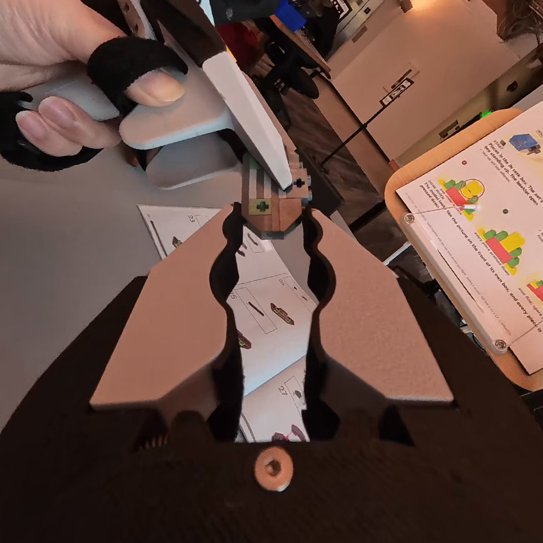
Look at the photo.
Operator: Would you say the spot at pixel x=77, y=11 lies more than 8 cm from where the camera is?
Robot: Yes.
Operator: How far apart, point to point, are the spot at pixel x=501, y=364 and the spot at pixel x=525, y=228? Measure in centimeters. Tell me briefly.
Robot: Best guess: 17.8 cm.
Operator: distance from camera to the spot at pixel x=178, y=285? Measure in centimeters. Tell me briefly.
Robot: Estimated at 9.3 cm.
